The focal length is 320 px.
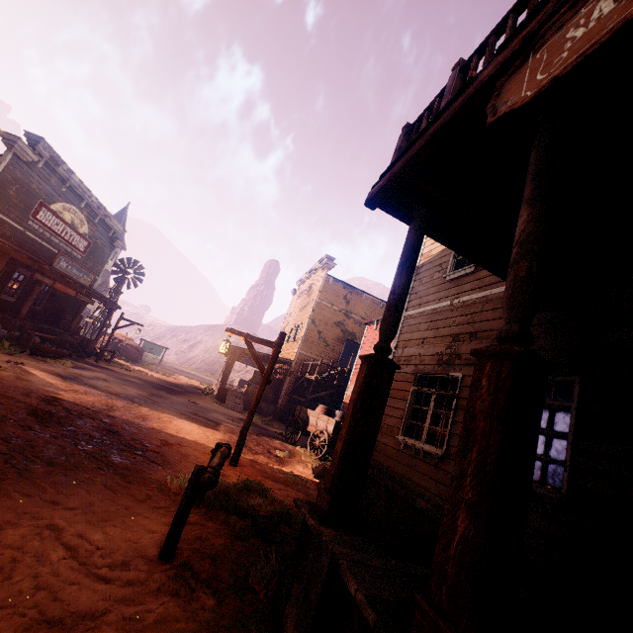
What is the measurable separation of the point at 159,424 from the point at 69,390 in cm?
296

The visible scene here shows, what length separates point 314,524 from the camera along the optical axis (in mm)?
2781

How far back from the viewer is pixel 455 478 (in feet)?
6.08

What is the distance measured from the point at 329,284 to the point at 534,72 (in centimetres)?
2210

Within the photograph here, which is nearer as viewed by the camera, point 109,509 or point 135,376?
point 109,509

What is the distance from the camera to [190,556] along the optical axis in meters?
3.45

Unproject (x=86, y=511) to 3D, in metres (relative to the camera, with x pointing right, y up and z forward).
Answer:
(-2.63, -2.23, 3.62)

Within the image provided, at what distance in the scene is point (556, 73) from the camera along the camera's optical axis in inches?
66.6

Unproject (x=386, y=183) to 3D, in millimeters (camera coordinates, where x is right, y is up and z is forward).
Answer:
(829, 1581, 3762)

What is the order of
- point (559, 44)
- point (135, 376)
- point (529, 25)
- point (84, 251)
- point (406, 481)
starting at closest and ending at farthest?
point (559, 44), point (529, 25), point (406, 481), point (135, 376), point (84, 251)

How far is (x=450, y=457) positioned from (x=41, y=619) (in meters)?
5.32

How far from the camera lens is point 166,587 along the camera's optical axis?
9.42 feet

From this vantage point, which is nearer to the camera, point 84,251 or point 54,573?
point 54,573

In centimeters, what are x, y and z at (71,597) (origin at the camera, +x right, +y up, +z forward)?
(-188, -216, 243)

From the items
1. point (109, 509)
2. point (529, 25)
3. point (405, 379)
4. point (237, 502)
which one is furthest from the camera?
point (405, 379)

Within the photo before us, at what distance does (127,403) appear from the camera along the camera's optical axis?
404 inches

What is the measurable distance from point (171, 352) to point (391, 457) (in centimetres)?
7764

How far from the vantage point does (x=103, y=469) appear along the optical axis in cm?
484

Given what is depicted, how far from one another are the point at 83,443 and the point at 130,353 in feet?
85.4

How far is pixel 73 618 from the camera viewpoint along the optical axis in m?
2.27

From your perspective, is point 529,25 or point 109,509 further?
point 109,509

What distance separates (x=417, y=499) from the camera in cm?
560

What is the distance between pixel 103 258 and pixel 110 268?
26.7m
